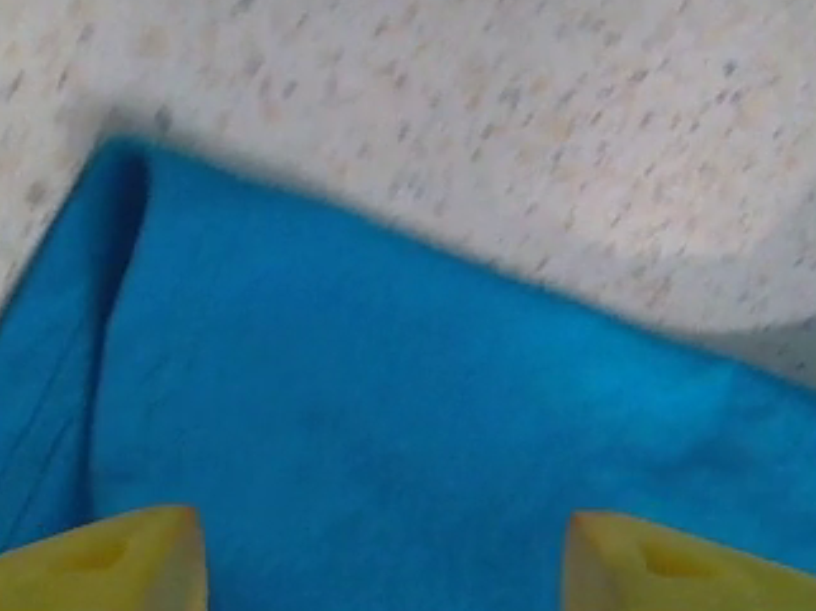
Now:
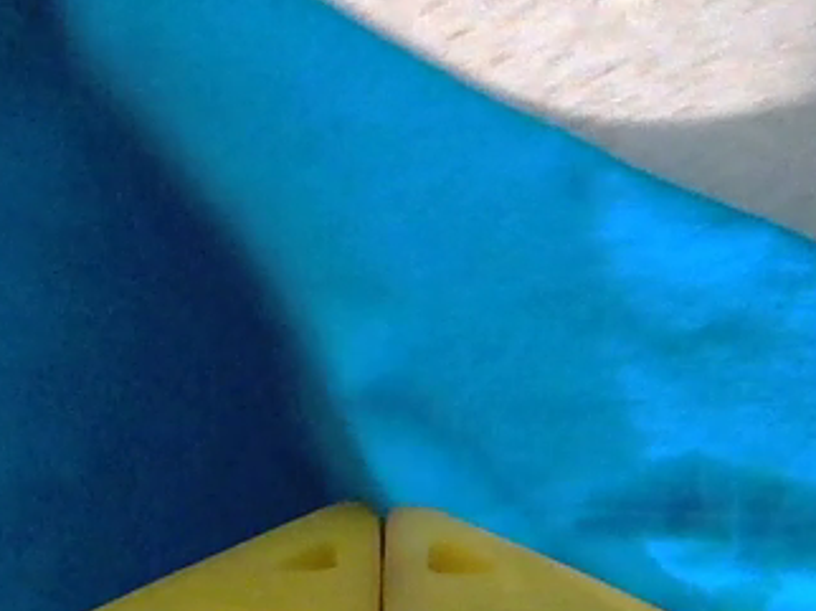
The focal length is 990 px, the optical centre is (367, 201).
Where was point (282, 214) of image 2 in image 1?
[403, 350]
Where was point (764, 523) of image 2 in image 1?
out of view
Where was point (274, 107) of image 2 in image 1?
[396, 271]
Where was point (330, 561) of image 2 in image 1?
on the gripper
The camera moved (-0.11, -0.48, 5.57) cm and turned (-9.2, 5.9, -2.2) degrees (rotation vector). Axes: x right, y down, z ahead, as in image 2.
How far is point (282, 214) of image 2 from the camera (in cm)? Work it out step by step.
Match in image 1: (403, 350)
Lens distortion: small
Without the rotation = (403, 350) rotated by (9.2, -5.9, 2.2) degrees = (298, 189)
Shift in y = 189 - 214 = -25 px
Pixels from centre = 189 - 201 = -12 px
Depth = (focal length * move down - pixels from centre * move ahead) / shift = (990 * (-0.48) - (-12) * 5.57) / (-25) = (-475.2 - (-66.84)) / (-25) = -408.36 / (-25) = 16.3 cm
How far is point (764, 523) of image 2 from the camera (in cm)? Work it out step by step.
Match in image 1: out of view, so can't triangulate
Depth: about 21.9 cm
